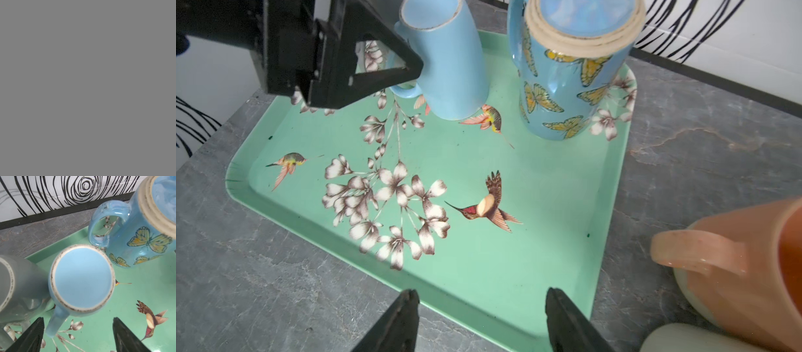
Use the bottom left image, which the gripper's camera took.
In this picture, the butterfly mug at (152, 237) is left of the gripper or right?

right

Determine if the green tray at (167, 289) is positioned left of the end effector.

no

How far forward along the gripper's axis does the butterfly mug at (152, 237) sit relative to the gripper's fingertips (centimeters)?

4.5

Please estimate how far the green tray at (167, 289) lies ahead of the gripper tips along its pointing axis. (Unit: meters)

0.092

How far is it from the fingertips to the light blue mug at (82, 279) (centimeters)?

4.0

